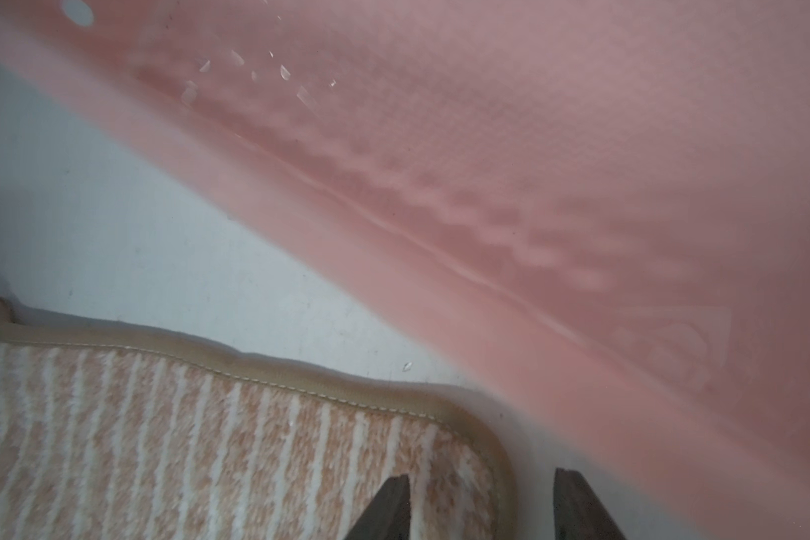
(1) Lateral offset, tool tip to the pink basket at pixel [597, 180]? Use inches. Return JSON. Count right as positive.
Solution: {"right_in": 1.8}
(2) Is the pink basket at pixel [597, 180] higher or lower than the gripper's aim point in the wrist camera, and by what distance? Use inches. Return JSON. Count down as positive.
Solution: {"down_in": -2.7}
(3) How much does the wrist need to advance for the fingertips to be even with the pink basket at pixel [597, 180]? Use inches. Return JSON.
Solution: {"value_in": 2.0}
